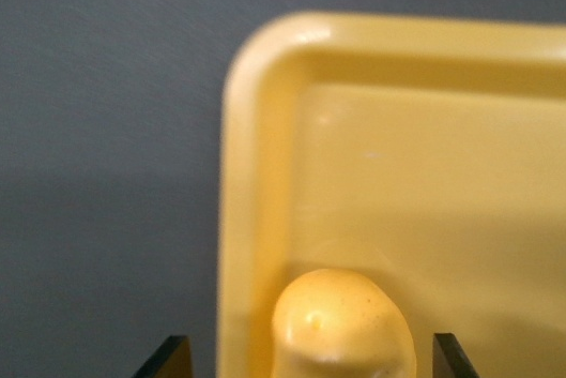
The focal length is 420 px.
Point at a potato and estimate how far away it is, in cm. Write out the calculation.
Position in the image: (342, 356)
Endpoints: (273, 363), (416, 363)
Apparent size = 416 − 273 = 143 px
Real size ≈ 6.3 cm
Depth = focal length × real size / apparent size = 420 × 6.3 / 143 = 18.5 cm
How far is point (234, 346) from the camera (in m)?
0.193
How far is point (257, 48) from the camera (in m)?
0.171
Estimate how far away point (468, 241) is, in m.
0.198
